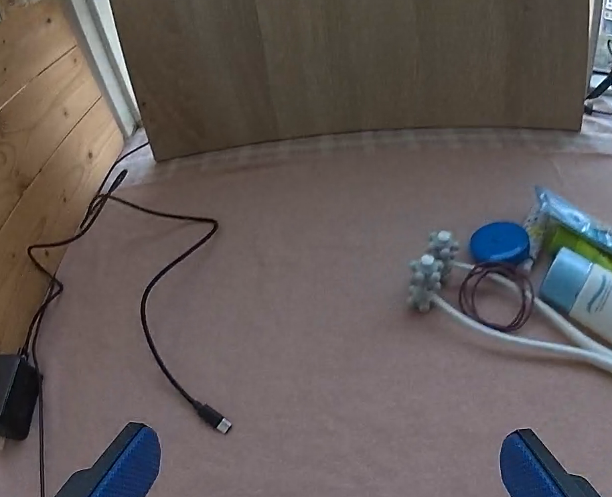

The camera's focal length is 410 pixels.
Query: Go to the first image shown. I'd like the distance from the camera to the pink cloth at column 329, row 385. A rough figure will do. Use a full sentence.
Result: Along the camera's viewing axis, the pink cloth at column 329, row 385 is 26 cm out.
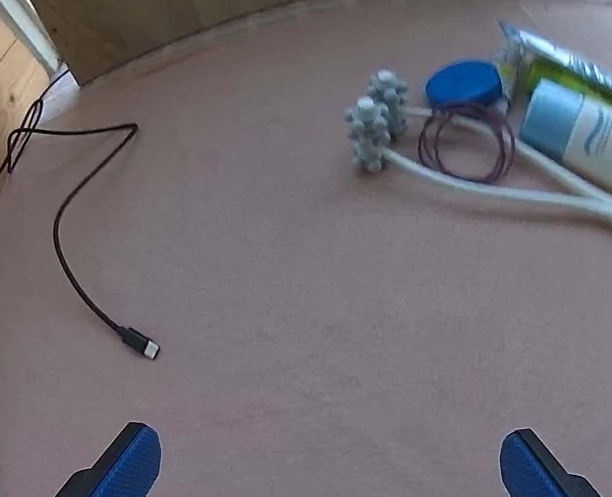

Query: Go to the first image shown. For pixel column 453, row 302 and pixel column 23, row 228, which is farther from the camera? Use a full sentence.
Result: Given pixel column 453, row 302 and pixel column 23, row 228, the farther one from the lens is pixel column 23, row 228.
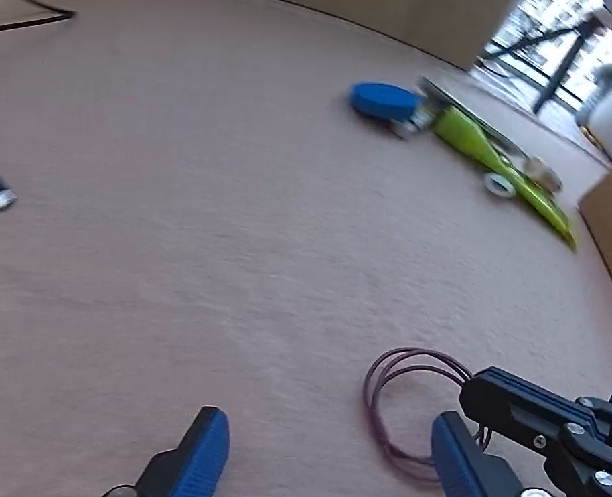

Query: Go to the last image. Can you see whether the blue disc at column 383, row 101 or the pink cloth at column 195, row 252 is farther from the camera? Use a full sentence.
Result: Of the blue disc at column 383, row 101 and the pink cloth at column 195, row 252, the more remote from the camera is the blue disc.
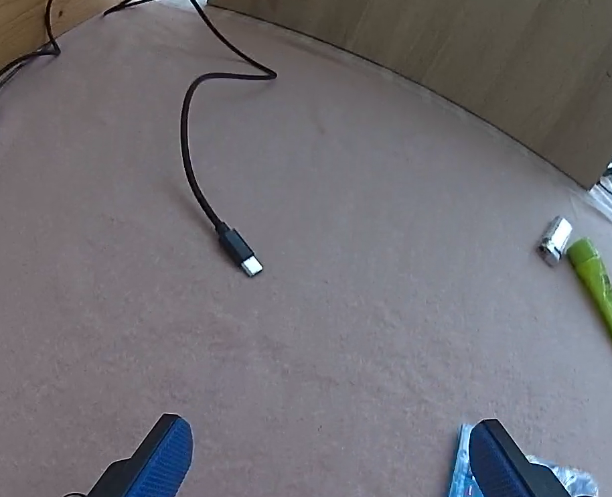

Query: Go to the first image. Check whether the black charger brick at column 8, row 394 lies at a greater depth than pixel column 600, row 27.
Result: No
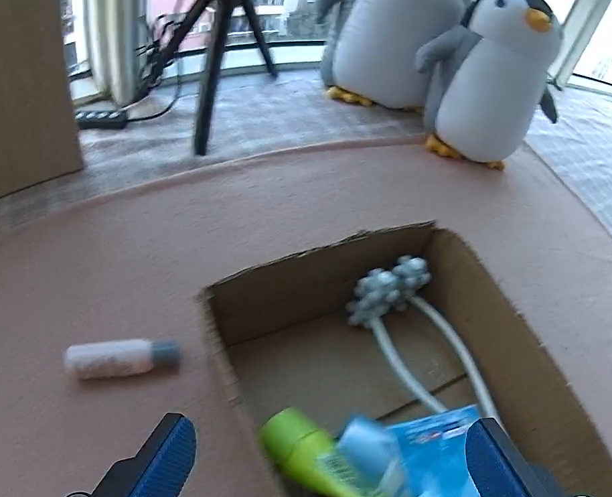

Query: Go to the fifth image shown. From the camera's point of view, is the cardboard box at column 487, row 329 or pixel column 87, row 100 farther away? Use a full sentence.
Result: Given pixel column 87, row 100 and the cardboard box at column 487, row 329, the farther one from the lens is pixel column 87, row 100.
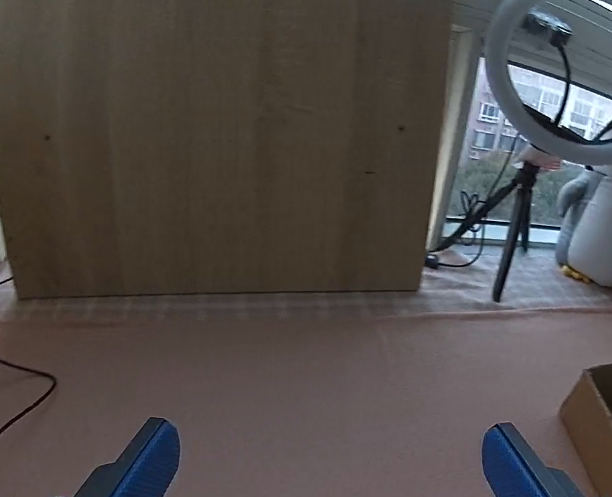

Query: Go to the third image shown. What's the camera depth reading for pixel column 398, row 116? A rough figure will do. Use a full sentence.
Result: The distance from the camera to pixel column 398, row 116 is 27 cm.
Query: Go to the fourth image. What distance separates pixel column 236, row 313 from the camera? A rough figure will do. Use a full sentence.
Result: Relative to the camera, pixel column 236, row 313 sits at a depth of 18 cm.
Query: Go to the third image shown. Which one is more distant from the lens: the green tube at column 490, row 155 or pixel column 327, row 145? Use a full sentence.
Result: Of the green tube at column 490, row 155 and pixel column 327, row 145, the one sitting further away is the green tube at column 490, row 155.
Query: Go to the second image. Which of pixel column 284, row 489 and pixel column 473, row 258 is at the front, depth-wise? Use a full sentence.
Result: The nearer to the camera, of pixel column 284, row 489 and pixel column 473, row 258, is pixel column 284, row 489.
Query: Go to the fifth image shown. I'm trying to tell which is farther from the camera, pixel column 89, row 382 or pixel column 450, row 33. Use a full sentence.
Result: Comparing pixel column 450, row 33 and pixel column 89, row 382, the more distant object is pixel column 450, row 33.
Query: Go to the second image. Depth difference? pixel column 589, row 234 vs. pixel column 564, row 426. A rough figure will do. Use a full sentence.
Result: Seen from the camera, pixel column 589, row 234 lies further off than pixel column 564, row 426 by about 4 cm.
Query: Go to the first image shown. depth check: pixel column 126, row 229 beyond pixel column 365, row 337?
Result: Yes
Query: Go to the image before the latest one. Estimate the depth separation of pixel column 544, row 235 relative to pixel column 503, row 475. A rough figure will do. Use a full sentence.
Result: The distance from the camera to pixel column 544, row 235 minus the distance to pixel column 503, row 475 comes out to 31 cm.
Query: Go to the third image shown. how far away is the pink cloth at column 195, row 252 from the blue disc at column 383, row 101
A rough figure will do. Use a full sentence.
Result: The blue disc at column 383, row 101 and the pink cloth at column 195, row 252 are 17 cm apart.
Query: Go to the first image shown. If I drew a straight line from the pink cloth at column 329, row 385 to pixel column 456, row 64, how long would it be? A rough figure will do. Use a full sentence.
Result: The Euclidean distance from the pink cloth at column 329, row 385 to pixel column 456, row 64 measures 37 cm.
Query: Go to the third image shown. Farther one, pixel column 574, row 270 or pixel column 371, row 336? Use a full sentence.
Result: Of pixel column 574, row 270 and pixel column 371, row 336, the more remote from the camera is pixel column 574, row 270.
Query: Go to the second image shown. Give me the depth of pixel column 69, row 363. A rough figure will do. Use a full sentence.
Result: Pixel column 69, row 363 appears at a camera distance of 23 cm.
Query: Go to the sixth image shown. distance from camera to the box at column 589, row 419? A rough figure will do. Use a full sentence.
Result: The camera depth at the box at column 589, row 419 is 30 cm.
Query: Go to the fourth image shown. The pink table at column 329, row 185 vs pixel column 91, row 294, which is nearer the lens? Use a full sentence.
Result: Of the pink table at column 329, row 185 and pixel column 91, row 294, the one in front from the camera's view is pixel column 91, row 294.
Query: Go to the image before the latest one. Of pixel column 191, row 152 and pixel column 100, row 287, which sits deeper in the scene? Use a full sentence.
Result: Of pixel column 191, row 152 and pixel column 100, row 287, the one farther from the camera is pixel column 191, row 152.
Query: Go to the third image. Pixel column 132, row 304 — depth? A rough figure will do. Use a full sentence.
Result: Looking through the camera, pixel column 132, row 304 is about 14 cm away.
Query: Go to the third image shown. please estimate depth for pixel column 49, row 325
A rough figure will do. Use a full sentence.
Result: Measured from the camera, pixel column 49, row 325 is 12 cm away.
